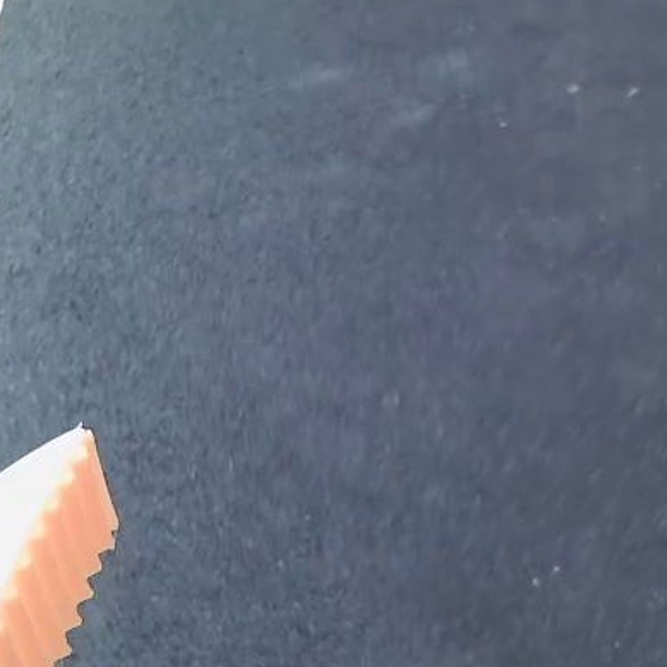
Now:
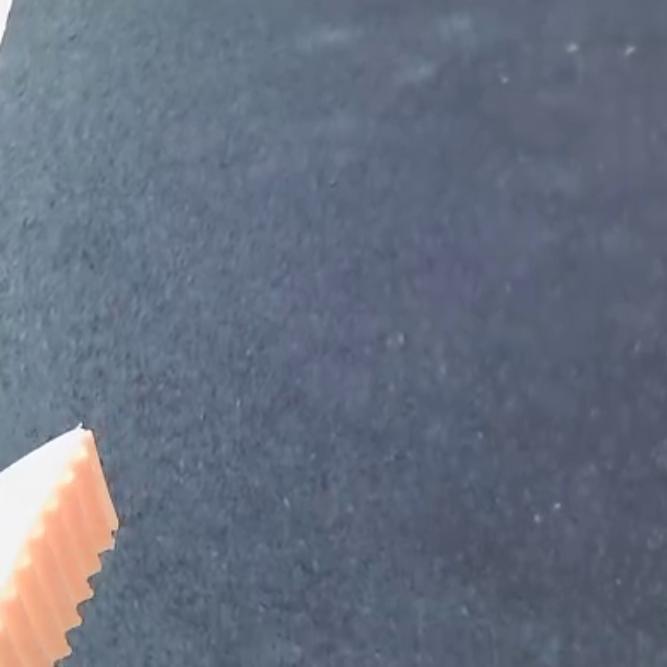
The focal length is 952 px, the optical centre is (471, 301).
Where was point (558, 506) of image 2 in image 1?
[557, 570]
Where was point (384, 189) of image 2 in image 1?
[379, 240]
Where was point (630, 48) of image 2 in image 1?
[633, 89]
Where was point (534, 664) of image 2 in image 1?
out of view
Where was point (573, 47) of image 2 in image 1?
[574, 87]
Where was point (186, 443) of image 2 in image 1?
[178, 502]
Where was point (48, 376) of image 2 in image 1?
[38, 431]
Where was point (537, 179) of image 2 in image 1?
[537, 229]
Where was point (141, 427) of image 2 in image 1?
[133, 485]
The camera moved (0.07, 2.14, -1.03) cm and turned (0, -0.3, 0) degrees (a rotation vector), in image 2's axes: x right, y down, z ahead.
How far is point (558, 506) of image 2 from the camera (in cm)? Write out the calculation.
In image 1: (557, 570)
Lens distortion: too large to triangulate
Depth by eye ≈ 32.8 cm
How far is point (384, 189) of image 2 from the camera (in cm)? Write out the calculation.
In image 1: (379, 240)
Lens distortion: small
Corrected for the turn = (379, 240) rotated by (0, 0.3, 0) degrees = (384, 240)
Disparity in y = 240 − 189 = 51 px
Pixels from centre = 240 − 301 = -61 px
Depth = (focal length × move down − pixels from centre × move ahead) ÷ disparity = (952 × 2.14 − (-61) × (-1.03)) ÷ 51 = (2037.28 − 62.83) ÷ 51 = 1974.45 ÷ 51 = 38.7 cm
